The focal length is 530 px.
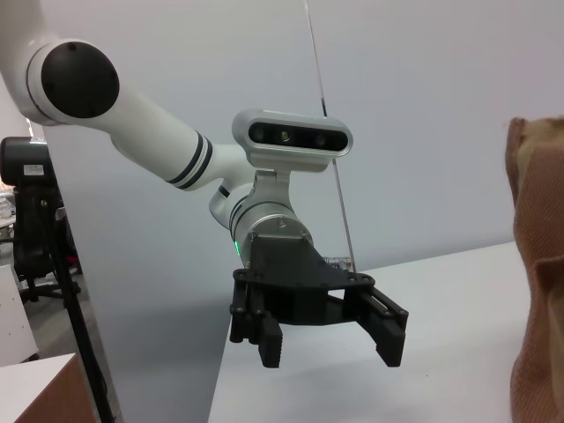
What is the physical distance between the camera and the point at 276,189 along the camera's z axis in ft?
1.656

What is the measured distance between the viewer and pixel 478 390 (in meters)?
0.475

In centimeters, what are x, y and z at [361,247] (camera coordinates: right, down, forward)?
(11.7, 5.5, 84.7)

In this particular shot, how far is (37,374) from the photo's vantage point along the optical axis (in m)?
1.384

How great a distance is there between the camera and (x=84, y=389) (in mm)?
1504

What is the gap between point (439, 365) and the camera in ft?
1.731

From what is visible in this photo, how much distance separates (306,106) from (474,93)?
0.251 m

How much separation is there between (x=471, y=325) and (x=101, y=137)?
583 millimetres

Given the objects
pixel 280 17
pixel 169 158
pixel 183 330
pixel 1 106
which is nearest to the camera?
pixel 169 158

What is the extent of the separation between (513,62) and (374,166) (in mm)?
250

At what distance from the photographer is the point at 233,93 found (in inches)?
31.46

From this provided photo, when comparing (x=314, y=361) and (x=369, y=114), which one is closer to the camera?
(x=314, y=361)

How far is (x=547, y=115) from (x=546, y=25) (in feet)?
0.420

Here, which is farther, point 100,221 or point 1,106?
point 1,106

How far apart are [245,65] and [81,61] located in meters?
0.366

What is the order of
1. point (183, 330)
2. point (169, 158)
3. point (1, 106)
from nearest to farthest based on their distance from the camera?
point (169, 158) → point (183, 330) → point (1, 106)

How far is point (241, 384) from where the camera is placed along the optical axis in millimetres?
566

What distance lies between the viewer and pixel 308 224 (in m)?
0.840

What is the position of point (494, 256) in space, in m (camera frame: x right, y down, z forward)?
(0.308, 0.066, 0.800)

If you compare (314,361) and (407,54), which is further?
(407,54)

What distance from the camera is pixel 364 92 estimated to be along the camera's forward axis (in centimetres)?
80.0

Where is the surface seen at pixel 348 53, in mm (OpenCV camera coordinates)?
(89, -235, 788)

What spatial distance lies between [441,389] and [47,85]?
1.418ft
